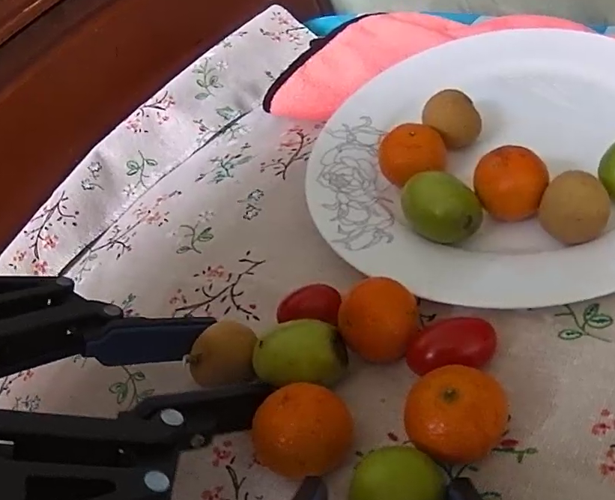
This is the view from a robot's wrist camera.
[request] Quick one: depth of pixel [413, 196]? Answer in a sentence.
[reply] In this image, the depth of pixel [413, 196] is roughly 0.223 meters.
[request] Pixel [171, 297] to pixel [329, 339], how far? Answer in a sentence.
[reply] The 3D distance between pixel [171, 297] and pixel [329, 339] comes to 0.113 meters.
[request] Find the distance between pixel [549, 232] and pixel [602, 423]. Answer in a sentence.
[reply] The 3D distance between pixel [549, 232] and pixel [602, 423] comes to 0.079 meters.
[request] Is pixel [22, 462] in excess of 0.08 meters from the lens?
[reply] Yes
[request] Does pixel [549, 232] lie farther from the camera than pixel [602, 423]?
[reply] Yes
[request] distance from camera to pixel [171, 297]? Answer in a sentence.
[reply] The range from the camera to pixel [171, 297] is 0.277 meters.
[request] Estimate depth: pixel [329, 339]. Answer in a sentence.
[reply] The z-distance from the camera to pixel [329, 339] is 0.194 meters.
